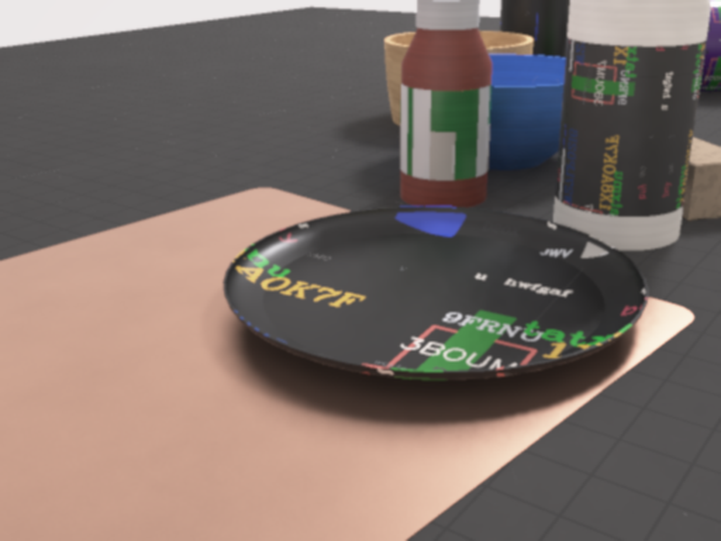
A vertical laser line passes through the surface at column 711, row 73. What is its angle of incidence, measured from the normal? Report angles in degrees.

60

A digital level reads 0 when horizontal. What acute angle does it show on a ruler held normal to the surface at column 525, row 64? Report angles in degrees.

6

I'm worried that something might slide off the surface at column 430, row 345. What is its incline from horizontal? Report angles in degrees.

0

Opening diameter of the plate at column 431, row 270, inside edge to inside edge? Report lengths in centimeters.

15.3

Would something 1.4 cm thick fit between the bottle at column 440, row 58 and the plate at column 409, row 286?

yes

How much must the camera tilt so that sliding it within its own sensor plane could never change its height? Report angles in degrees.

68

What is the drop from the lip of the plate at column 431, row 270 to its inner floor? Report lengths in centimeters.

0.8

